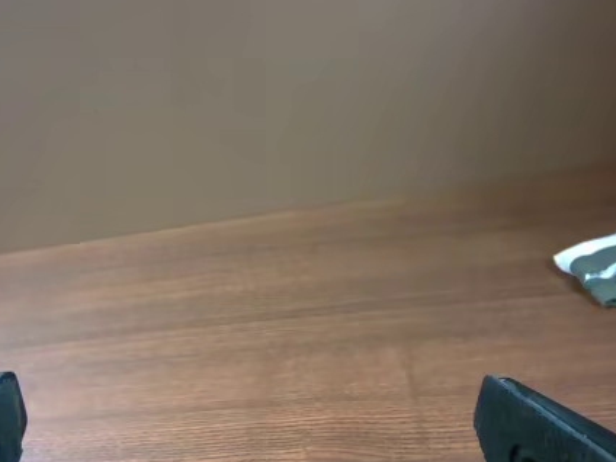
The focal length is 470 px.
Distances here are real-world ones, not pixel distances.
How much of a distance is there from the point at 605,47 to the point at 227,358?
52.8 centimetres

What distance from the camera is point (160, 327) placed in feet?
1.44

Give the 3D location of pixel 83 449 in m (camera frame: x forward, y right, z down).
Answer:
(0.320, -0.159, 0.155)

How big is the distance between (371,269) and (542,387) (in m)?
0.19

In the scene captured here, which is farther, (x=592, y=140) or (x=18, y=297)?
(x=592, y=140)

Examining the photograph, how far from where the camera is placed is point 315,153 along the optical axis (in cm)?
59.7

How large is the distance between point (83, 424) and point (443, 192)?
0.47 m

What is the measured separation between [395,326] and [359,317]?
32 mm

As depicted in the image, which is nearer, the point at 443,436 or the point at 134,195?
the point at 443,436

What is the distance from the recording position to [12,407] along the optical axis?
0.09 m

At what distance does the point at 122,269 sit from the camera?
21.66 inches

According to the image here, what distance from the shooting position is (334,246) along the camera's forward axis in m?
0.53

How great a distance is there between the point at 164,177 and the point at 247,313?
10.00 inches

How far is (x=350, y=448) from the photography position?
30.0 centimetres

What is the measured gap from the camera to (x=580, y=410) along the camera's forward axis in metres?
0.31

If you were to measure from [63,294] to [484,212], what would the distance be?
1.605 feet

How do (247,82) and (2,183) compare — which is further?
(2,183)

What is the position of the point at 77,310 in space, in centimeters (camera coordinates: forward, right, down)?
(48.4, -24.7, 8.5)

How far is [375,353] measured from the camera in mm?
371

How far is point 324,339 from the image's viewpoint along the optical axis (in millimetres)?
394

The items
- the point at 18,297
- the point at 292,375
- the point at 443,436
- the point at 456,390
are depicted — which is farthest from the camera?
the point at 18,297

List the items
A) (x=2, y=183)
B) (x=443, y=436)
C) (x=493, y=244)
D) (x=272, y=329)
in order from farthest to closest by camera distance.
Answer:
(x=2, y=183)
(x=493, y=244)
(x=272, y=329)
(x=443, y=436)

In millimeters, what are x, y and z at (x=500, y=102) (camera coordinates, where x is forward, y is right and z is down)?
(578, 226, -152)
